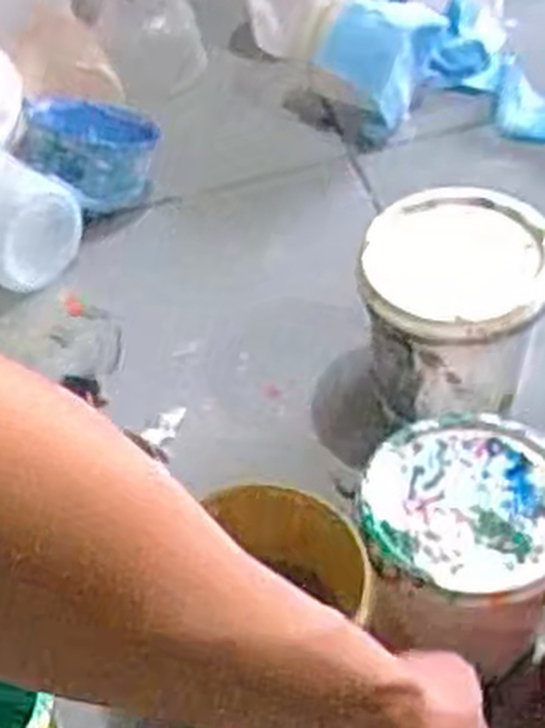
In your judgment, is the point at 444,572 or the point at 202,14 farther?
the point at 202,14

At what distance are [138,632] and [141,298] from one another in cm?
71.8

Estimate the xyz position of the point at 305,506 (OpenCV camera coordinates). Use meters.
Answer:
(0.019, 0.081, 0.626)

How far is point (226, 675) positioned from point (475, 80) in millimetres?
824

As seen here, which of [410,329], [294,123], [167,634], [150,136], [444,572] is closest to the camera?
[167,634]

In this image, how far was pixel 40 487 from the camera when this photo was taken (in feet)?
0.849

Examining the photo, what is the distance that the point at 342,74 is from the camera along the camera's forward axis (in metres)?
1.047

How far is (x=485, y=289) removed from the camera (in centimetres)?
72.4

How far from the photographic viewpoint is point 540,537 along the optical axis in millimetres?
605

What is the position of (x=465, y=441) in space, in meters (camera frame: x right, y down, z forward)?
(0.112, 0.046, 0.652)

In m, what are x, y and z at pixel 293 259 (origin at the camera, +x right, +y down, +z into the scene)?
(0.017, -0.086, 0.966)

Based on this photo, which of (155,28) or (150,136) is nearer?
(150,136)

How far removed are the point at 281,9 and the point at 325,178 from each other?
0.708ft

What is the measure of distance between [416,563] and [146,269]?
489 millimetres

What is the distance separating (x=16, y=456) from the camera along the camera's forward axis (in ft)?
0.831

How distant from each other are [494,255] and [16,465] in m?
0.540

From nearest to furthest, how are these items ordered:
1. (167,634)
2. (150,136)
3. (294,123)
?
(167,634), (150,136), (294,123)

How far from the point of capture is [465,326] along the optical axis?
706 millimetres

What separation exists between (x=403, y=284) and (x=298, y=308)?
224 millimetres

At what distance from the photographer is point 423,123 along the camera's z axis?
1.055 meters

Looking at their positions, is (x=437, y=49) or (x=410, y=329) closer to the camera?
(x=410, y=329)

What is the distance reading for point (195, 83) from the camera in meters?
1.120

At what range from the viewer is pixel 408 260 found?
75.2 centimetres
